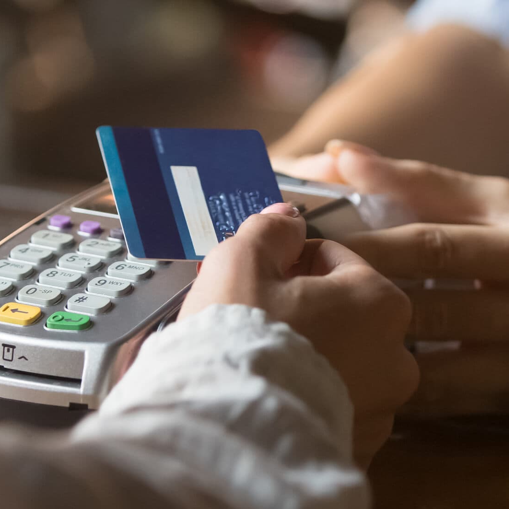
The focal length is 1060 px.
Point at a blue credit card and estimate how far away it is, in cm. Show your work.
Location: (184, 186)
Opposite edges: (112, 188), (276, 183)
Apparent size = √((276 - 112)² + (188 - 183)²) = 164 px
Real size ≈ 5.8 cm
Distance from the camera = focal length · real size / apparent size = 1060 · 5.8 / 164 = 37.5 cm
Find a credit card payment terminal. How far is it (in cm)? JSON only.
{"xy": [66, 309], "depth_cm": 33.9}
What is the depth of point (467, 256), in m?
0.406
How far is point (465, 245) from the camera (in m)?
0.406
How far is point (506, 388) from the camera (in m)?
0.422
